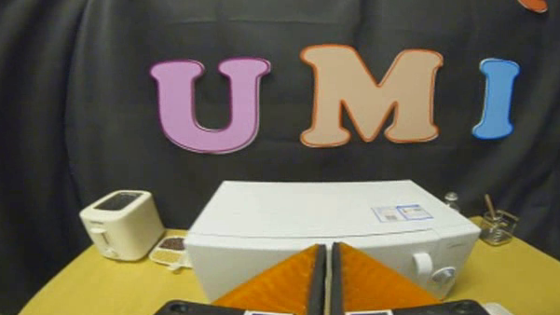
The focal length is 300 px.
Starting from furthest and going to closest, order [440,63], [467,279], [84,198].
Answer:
[84,198]
[440,63]
[467,279]

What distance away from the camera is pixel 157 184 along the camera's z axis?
2.425ft

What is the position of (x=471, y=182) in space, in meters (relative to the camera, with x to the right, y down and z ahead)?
(0.520, 0.089, 0.692)

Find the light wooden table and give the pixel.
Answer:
(98, 299)

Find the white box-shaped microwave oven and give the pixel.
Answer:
[322, 225]

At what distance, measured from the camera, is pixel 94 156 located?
28.28 inches

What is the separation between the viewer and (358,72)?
0.631m

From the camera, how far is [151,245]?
0.708 metres

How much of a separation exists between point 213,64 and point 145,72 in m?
0.181

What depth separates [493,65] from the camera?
60.4cm

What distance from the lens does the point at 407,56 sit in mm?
617

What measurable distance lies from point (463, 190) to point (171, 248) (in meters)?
0.798

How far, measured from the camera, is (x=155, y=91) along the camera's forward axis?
0.670 m

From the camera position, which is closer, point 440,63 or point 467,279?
point 467,279

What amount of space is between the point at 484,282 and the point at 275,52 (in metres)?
0.752

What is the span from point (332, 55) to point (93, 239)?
0.730 metres

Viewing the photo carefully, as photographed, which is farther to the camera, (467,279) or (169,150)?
(169,150)

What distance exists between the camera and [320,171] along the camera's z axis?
2.309ft

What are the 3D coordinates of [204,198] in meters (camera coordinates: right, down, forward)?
(-0.196, 0.123, 0.747)

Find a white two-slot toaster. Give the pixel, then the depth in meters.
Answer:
(121, 224), 0.574 meters
